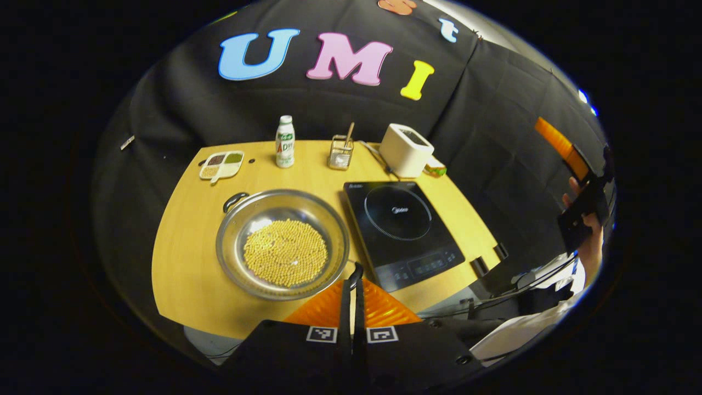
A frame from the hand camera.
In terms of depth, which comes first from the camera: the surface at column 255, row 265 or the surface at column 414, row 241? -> surface at column 255, row 265
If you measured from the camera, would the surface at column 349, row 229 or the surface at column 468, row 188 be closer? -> surface at column 349, row 229
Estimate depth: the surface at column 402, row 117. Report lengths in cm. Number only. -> 87.1
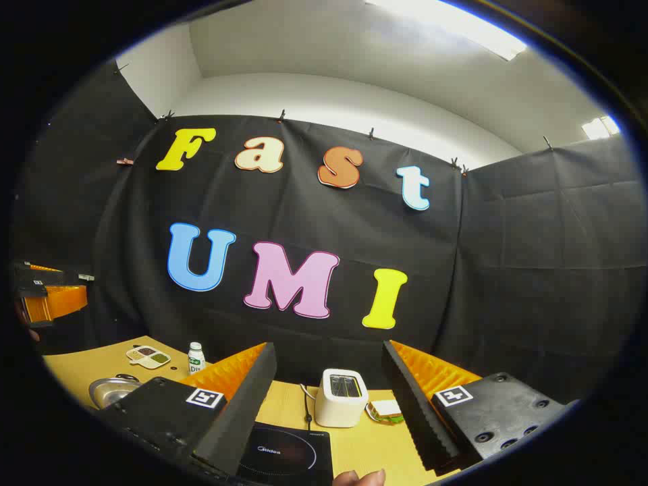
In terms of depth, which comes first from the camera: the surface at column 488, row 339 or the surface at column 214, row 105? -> surface at column 488, row 339
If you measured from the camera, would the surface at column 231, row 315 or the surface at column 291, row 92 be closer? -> surface at column 231, row 315
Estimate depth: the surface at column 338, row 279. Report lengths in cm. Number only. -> 88.6
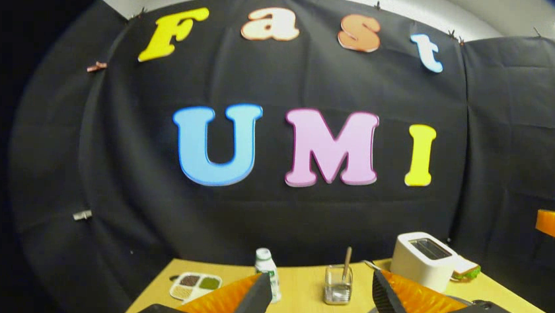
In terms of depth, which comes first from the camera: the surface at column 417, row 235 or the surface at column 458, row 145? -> surface at column 417, row 235
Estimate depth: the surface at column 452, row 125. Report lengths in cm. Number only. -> 74.6
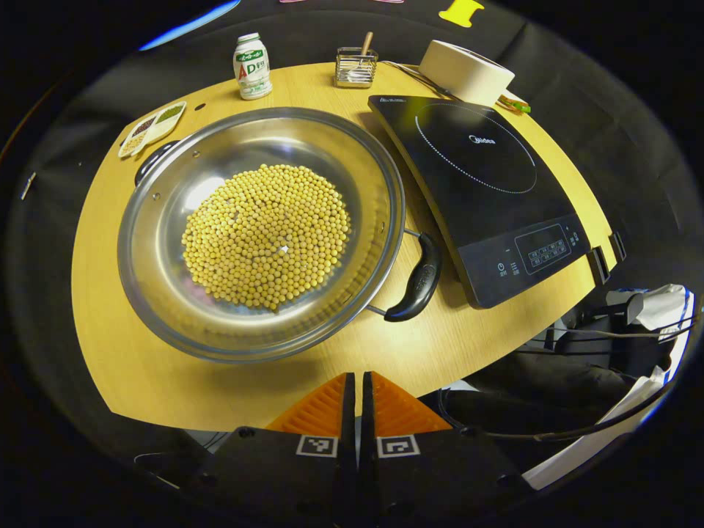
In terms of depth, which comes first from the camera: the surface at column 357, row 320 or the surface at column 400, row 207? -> surface at column 400, row 207
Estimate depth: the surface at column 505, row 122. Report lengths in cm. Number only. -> 28.0
